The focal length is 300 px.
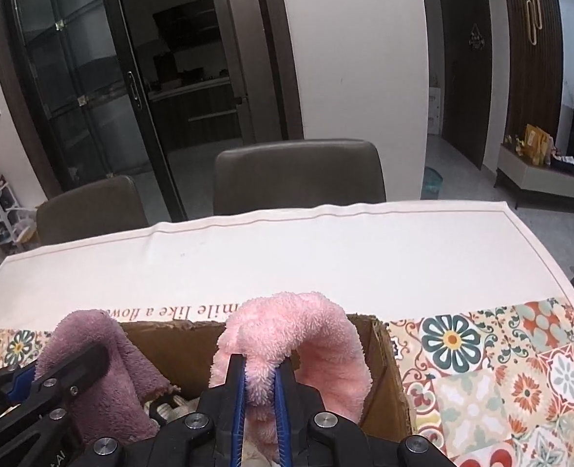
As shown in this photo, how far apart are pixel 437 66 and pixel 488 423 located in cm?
376.4

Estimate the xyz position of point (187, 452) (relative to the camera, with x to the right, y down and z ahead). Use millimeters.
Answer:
(-24, 53, 56)

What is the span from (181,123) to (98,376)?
353.6cm

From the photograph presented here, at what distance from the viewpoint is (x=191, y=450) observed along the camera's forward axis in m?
0.059

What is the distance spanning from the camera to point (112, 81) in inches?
48.60

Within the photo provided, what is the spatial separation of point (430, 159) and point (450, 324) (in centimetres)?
271.0

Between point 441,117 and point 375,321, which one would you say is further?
point 441,117

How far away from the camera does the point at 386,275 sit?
0.447 meters

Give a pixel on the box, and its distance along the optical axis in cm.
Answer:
(388,367), 17.6 cm

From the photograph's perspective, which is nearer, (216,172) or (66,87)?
(216,172)

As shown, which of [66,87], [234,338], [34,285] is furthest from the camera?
[66,87]

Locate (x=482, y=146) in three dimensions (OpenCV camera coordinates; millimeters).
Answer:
(1870, -907, 2370)

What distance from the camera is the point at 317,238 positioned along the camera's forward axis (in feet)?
1.777

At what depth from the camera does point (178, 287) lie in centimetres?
47.0

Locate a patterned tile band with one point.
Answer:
[522,377]

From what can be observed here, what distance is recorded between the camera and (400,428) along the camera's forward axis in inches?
5.46

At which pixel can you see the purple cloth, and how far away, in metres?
(116,395), 0.132 metres

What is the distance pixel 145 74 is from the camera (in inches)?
122.00

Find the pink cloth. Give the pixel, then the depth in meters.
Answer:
(303, 333), 0.113 meters

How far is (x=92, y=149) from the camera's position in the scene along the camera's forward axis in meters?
1.454

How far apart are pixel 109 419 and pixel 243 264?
38.1 centimetres
